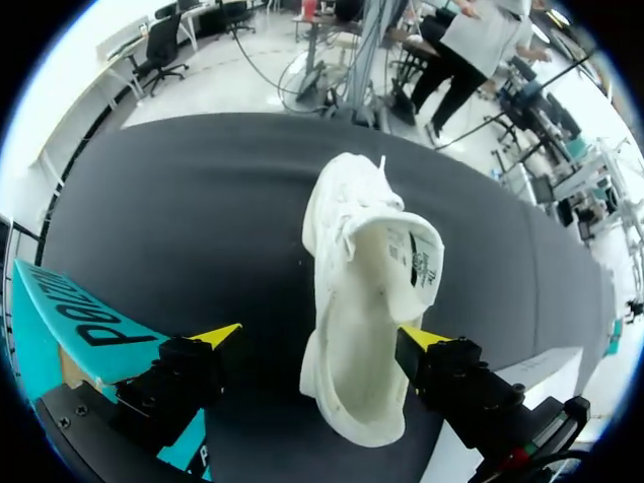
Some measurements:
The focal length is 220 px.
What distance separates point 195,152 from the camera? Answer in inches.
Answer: 10.8
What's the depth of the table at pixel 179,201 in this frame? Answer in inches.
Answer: 9.7
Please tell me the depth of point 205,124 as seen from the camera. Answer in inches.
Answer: 11.8
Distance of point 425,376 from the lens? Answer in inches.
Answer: 2.6
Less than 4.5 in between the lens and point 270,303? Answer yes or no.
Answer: no
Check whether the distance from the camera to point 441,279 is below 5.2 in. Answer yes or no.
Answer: no
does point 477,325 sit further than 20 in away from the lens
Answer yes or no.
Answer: no
